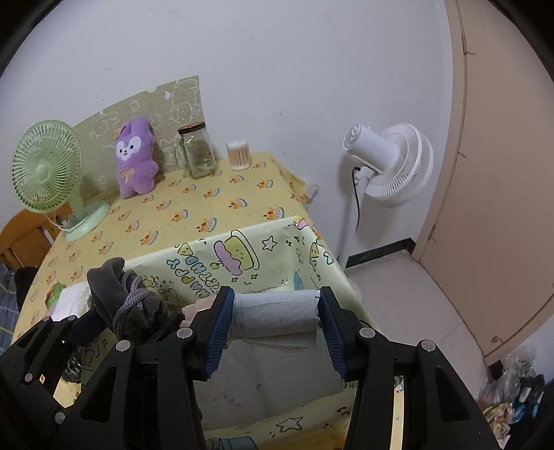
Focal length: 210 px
The Euclidean distance from the pale grey roll at pixel (275, 312) to the paper-covered box at pixel (242, 256) measures 9 cm.
Between the pale grey roll at pixel (275, 312) and the spot at pixel (386, 239), the nearer to the camera turns out to be the pale grey roll at pixel (275, 312).
The paper-covered box at pixel (242, 256) appears at a camera distance of 19 cm.
From the lens, the spot at pixel (336, 72) is about 51 cm away.
